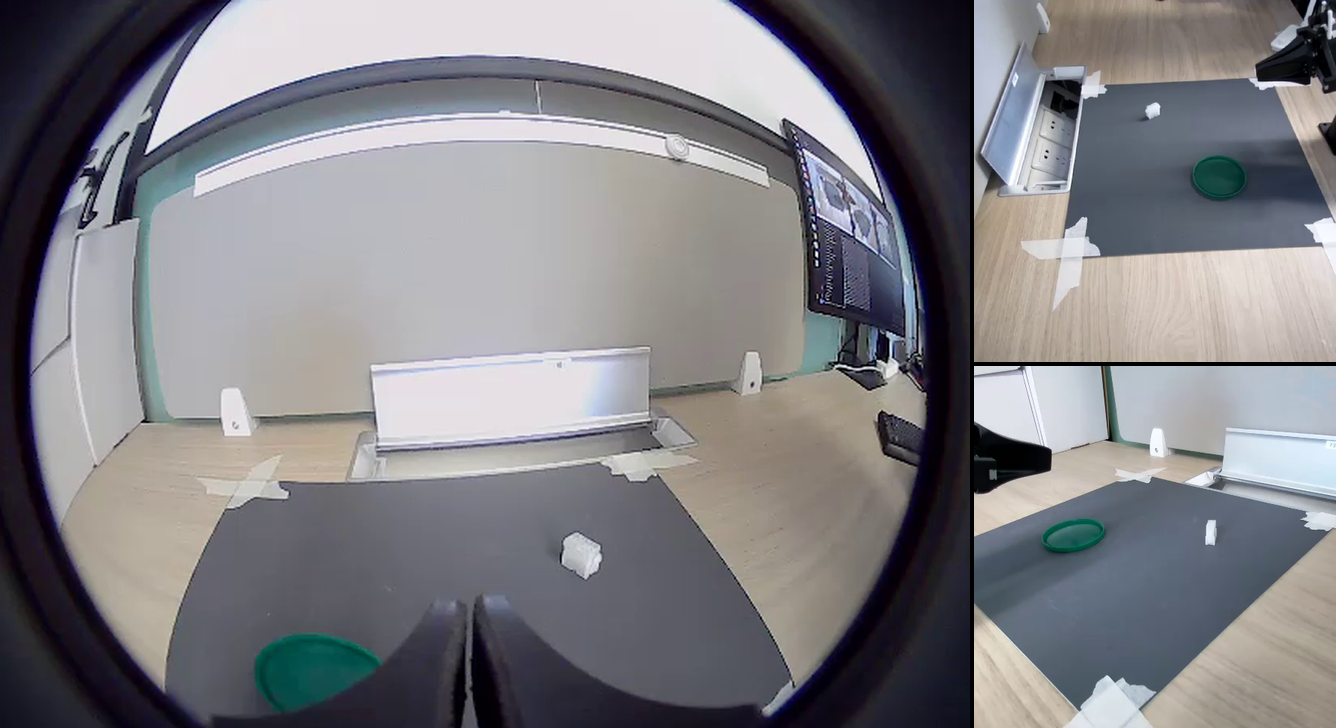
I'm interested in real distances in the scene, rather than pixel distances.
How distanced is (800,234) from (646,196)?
0.307 metres

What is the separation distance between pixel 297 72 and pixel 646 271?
0.498 m

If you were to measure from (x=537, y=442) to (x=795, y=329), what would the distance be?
1.477ft

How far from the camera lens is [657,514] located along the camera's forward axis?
0.321 m

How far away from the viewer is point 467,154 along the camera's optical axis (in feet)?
1.411

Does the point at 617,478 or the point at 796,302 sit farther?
the point at 796,302

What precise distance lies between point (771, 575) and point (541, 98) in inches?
21.07

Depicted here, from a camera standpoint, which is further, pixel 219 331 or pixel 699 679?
pixel 219 331

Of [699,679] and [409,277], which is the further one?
[409,277]

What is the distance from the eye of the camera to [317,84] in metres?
0.379

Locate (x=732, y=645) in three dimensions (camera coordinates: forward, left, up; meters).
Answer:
(0.160, -0.147, -0.166)

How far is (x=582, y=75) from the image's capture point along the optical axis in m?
0.408

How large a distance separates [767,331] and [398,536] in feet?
1.793

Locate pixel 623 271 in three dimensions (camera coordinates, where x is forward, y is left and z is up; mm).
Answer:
(484, -155, 103)

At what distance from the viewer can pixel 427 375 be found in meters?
0.489

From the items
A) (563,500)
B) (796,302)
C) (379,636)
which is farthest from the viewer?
(796,302)

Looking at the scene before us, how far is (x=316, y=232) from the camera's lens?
17.36 inches

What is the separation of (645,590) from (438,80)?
0.538 m

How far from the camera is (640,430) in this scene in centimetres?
49.5

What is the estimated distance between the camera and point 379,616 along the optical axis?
230mm

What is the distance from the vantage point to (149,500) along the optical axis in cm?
30.9

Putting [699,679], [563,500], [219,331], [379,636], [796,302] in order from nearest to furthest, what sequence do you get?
1. [699,679]
2. [379,636]
3. [563,500]
4. [219,331]
5. [796,302]

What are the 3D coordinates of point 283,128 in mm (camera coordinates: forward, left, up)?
(423, 250, 296)
